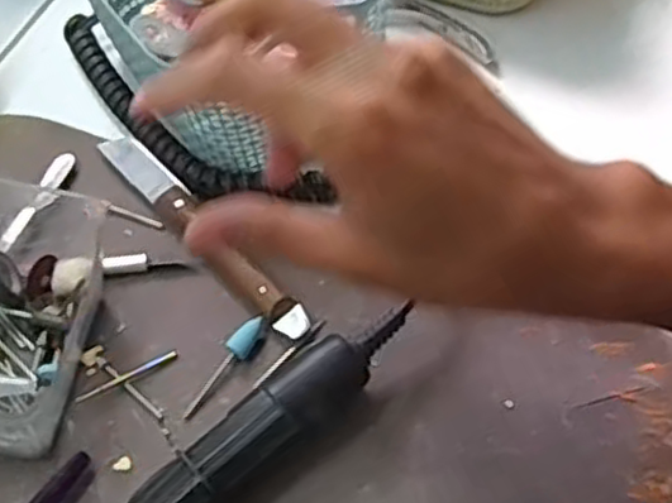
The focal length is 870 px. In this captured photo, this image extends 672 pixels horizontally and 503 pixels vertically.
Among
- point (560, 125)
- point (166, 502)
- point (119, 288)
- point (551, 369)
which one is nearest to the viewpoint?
point (166, 502)

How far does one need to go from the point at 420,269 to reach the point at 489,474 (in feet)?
0.33

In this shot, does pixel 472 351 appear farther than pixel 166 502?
Yes

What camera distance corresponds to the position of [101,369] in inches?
14.54

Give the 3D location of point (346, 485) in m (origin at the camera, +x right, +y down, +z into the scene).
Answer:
(0.004, 0.090, 0.331)

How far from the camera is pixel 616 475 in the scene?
1.069 feet

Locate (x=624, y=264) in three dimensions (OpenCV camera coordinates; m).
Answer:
(0.093, 0.004, 0.276)

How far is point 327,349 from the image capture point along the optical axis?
339 millimetres

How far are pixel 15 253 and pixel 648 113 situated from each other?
30.8 centimetres

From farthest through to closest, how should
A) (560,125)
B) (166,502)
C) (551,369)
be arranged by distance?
(560,125)
(551,369)
(166,502)

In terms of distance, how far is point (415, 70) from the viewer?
25.9 centimetres

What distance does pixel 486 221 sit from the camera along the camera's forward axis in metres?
0.25

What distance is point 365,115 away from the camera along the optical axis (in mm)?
249

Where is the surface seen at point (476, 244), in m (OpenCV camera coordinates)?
(0.042, -0.002, 0.257)

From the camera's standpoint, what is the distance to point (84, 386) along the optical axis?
36.7 centimetres

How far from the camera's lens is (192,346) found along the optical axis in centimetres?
37.2

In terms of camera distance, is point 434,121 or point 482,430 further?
point 482,430

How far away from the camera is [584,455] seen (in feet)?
1.08

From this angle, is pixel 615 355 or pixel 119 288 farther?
pixel 119 288

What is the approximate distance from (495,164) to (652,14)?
260 millimetres

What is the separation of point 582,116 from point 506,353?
0.14m

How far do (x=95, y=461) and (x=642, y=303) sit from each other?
21.6cm

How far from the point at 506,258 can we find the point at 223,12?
11.7cm
